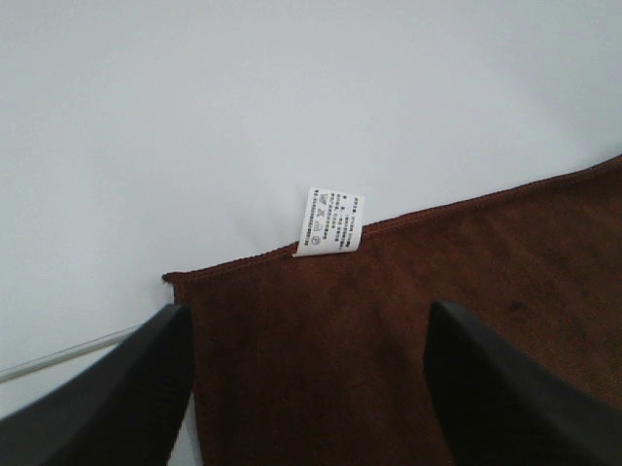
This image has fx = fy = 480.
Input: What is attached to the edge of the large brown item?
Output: A small printed tag
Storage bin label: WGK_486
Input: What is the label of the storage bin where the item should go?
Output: WGK_486
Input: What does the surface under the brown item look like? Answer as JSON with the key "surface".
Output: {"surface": "plain and white"}
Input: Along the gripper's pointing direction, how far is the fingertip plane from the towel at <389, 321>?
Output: It's 0.067 m.
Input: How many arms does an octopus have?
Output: An octopus has eight arms.
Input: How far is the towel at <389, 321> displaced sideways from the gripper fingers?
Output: Close to 0.034 m to the right.
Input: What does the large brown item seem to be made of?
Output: It seems to be made of soft fabric.
